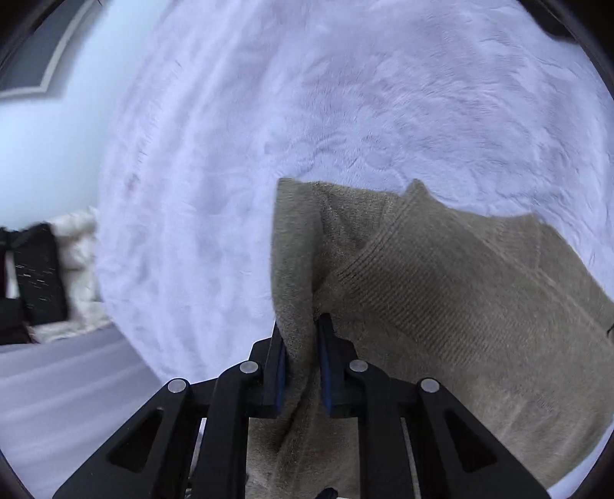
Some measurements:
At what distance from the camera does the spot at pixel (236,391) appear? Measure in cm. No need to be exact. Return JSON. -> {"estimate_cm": 7}
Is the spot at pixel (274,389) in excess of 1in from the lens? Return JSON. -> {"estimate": true}
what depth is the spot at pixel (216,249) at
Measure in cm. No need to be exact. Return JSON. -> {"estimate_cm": 18}
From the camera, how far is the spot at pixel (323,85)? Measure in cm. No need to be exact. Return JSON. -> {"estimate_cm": 13}
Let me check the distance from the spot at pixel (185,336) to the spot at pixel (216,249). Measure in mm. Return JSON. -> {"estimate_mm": 107}
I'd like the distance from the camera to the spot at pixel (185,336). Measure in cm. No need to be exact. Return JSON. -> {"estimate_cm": 22}
